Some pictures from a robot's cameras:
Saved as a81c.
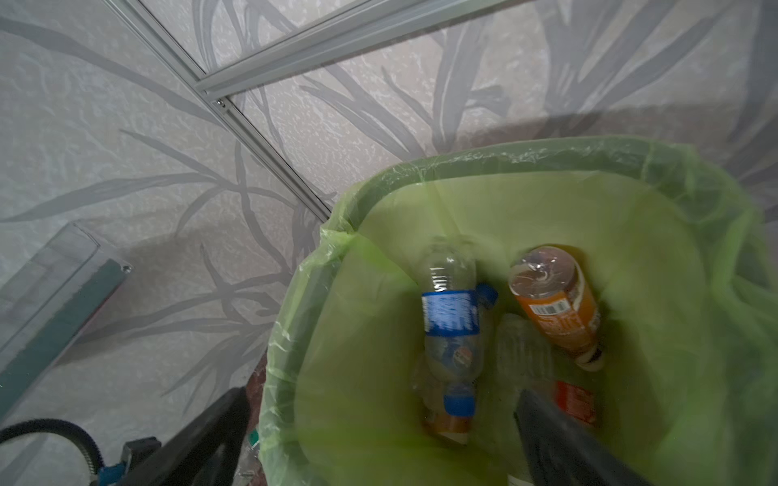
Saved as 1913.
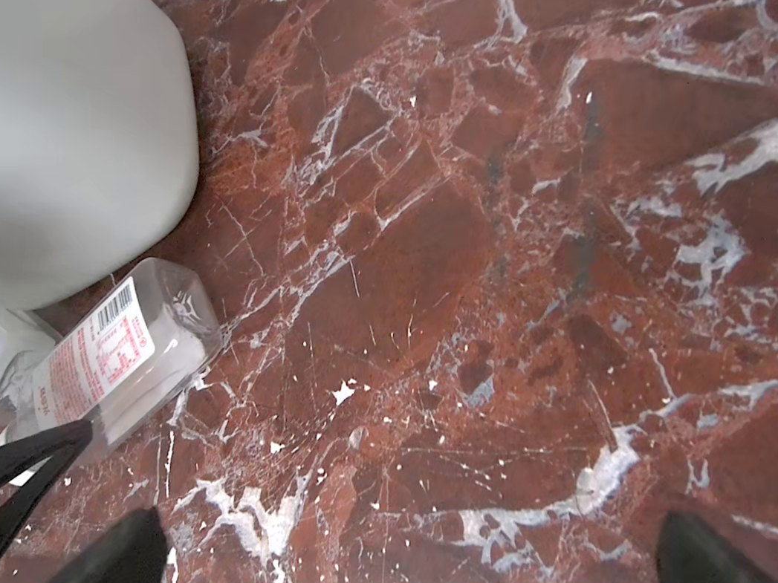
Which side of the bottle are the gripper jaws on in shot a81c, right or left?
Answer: Left
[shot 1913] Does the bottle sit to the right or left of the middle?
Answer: Left
